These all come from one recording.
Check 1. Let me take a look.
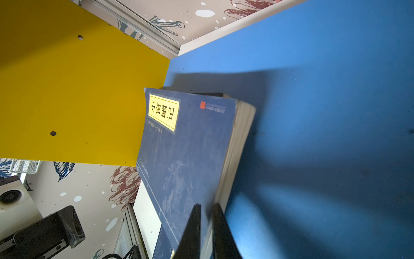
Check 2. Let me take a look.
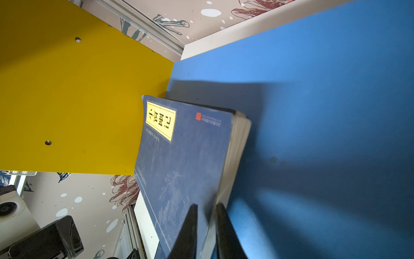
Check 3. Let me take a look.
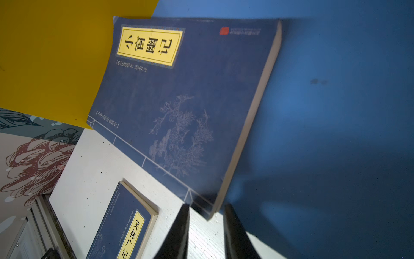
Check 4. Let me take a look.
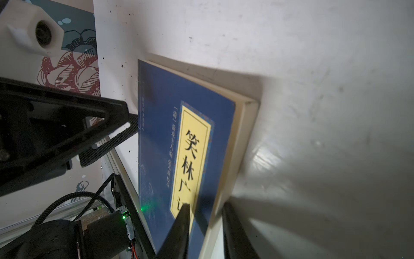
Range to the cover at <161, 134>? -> 0.124 meters
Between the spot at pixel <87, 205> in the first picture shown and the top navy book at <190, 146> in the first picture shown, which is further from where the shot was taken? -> the spot at pixel <87, 205> in the first picture shown
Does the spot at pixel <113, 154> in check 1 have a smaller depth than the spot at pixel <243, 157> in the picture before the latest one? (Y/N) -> N
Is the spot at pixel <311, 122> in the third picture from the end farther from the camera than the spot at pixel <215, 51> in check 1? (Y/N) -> N
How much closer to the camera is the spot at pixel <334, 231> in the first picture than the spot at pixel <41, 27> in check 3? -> 0.062 meters
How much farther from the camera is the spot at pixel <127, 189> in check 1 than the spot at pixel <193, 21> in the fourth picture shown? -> 0.599 meters
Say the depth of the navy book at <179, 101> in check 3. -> 0.119 meters
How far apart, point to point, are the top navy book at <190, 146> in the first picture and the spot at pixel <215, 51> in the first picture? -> 0.110 meters
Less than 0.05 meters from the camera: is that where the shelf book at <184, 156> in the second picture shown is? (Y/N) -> N
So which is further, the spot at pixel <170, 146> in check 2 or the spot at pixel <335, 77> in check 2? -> the spot at pixel <170, 146> in check 2
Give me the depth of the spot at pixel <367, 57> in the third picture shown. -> 0.093 meters
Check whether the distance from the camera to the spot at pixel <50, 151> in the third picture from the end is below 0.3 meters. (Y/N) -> Y
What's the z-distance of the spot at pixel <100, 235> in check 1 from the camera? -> 0.660 meters
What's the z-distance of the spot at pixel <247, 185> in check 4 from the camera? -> 0.082 meters
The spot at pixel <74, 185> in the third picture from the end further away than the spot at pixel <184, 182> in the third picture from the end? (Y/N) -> Y
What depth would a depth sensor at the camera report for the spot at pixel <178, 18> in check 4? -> 0.100 meters
